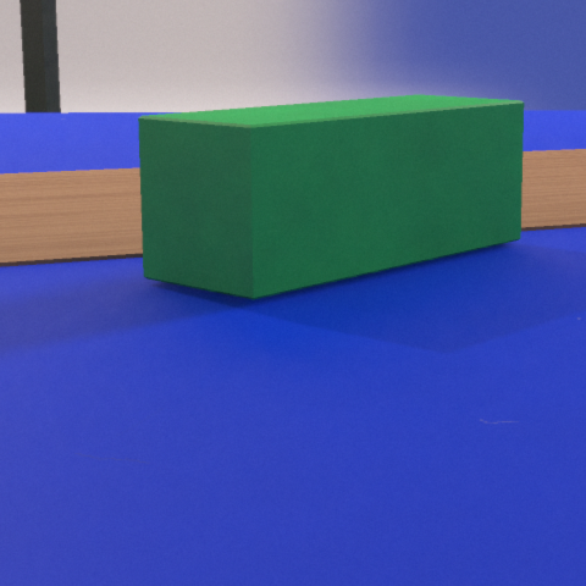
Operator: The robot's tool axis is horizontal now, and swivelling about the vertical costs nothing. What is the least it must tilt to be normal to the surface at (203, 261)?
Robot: 0 deg.
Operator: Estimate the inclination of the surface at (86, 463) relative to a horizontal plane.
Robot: 0 deg.
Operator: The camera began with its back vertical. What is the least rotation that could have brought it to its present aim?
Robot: 12 deg.
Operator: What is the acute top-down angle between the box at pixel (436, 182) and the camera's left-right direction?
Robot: 46 deg.
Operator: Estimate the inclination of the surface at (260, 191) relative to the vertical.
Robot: 0 deg.
